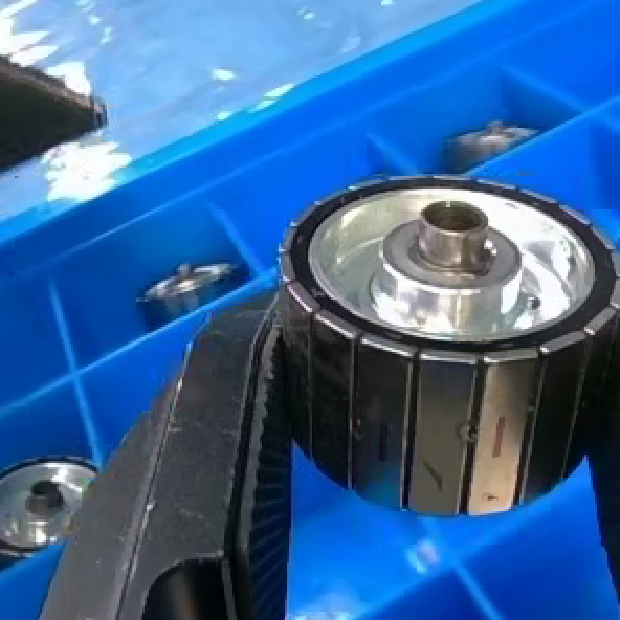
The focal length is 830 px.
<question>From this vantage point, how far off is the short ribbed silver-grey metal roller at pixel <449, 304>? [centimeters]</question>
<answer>7.9 centimeters</answer>
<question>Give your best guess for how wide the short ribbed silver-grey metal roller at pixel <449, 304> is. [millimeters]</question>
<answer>32 millimeters</answer>
